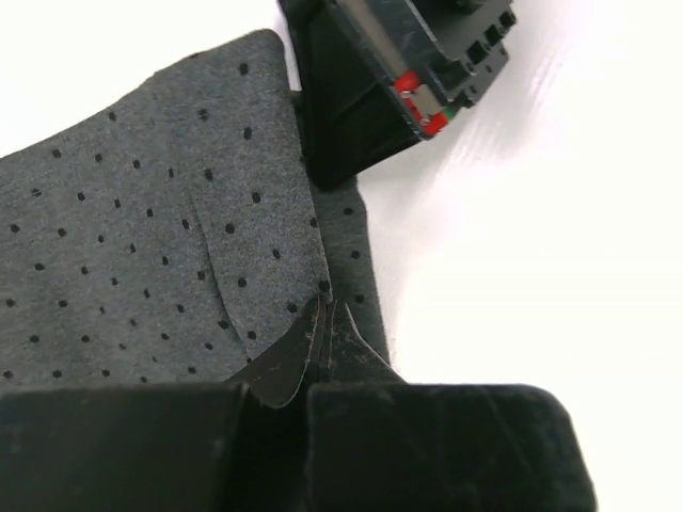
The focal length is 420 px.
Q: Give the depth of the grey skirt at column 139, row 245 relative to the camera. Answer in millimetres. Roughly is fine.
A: about 207 mm
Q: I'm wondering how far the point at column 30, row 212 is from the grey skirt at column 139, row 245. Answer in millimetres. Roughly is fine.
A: about 64 mm
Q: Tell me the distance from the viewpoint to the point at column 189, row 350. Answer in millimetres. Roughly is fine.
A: about 211 mm
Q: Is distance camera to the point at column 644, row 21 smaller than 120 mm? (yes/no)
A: no
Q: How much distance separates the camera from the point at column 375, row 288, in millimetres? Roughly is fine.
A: about 203 mm
